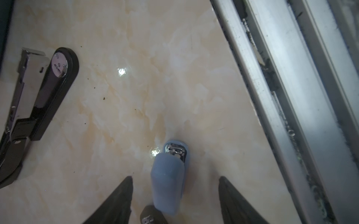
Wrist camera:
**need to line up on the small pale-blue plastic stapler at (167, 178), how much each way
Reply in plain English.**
4mm to the left and 6mm up in the end effector's frame.

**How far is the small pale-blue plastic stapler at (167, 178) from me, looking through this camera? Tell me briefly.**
Depth: 92mm.

